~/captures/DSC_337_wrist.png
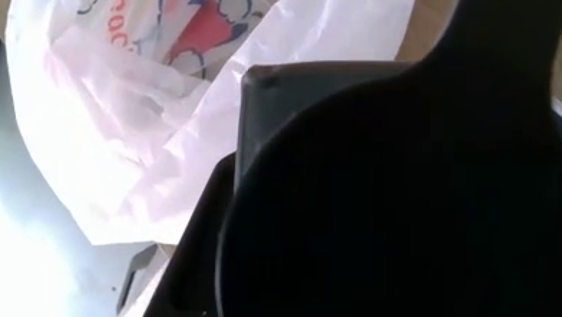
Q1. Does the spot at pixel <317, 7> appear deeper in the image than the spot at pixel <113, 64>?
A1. No

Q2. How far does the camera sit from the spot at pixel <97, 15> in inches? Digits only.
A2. 11.1

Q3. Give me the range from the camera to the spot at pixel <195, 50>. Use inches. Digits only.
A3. 11.5

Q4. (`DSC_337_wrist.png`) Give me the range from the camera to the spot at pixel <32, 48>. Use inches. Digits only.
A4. 9.5

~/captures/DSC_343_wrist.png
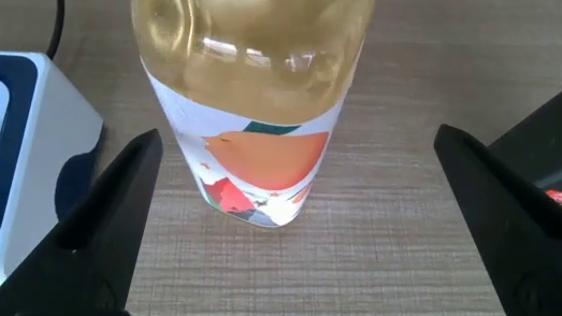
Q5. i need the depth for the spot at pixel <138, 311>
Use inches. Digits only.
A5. 7.1

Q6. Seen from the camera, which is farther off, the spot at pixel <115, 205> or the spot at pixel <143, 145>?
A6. spot at pixel <143, 145>

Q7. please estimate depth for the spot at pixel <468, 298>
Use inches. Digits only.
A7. 7.6

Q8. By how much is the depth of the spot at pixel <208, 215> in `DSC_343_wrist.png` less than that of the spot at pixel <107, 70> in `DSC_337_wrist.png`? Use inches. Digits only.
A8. 2.7

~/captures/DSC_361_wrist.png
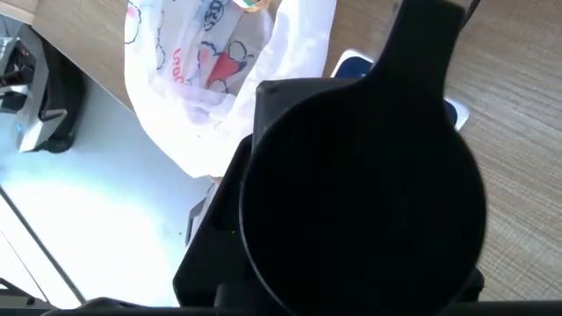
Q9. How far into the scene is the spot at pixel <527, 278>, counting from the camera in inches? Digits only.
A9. 8.1

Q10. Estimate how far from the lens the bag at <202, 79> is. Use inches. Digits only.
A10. 13.4

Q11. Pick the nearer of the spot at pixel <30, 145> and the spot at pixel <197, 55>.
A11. spot at pixel <197, 55>

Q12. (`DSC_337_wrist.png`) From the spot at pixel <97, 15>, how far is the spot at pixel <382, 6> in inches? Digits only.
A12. 7.0

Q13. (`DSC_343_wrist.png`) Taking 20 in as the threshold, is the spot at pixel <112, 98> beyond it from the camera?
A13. No

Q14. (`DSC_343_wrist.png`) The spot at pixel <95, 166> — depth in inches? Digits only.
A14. 8.2

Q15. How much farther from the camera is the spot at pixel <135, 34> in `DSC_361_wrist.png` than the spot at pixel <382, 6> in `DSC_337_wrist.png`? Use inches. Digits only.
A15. 4.7

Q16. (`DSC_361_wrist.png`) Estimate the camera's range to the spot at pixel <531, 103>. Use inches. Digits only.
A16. 8.2

